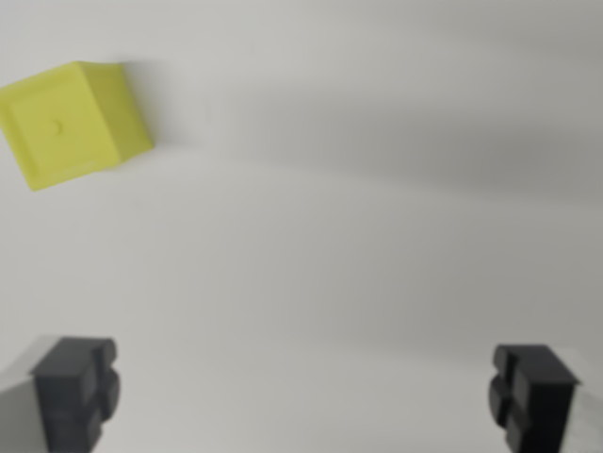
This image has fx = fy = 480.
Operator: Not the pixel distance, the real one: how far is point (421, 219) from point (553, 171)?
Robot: 0.086 m
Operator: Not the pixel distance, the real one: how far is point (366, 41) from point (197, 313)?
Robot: 0.208 m
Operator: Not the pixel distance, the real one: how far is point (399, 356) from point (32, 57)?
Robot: 0.304 m
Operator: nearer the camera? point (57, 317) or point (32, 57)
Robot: Point (32, 57)
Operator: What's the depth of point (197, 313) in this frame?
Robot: 0.330 m
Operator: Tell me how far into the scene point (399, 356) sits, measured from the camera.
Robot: 0.337 m
